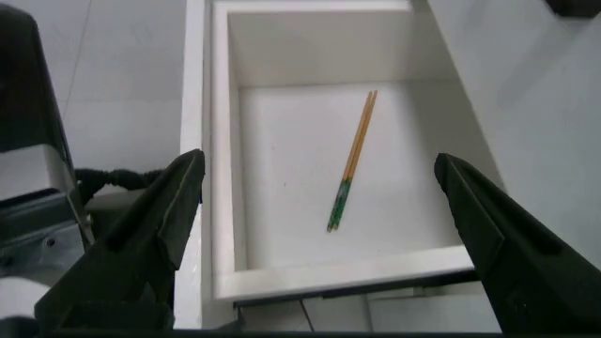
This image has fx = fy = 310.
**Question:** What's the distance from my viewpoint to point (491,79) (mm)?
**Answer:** Estimated at 241 millimeters.

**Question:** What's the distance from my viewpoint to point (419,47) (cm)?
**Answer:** Its depth is about 41.7 centimeters.

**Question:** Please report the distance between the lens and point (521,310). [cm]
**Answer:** 7.5 centimeters.

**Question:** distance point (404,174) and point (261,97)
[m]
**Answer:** About 0.237 meters.

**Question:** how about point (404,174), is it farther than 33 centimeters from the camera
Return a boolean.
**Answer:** True

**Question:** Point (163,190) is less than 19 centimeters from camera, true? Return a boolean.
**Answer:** True

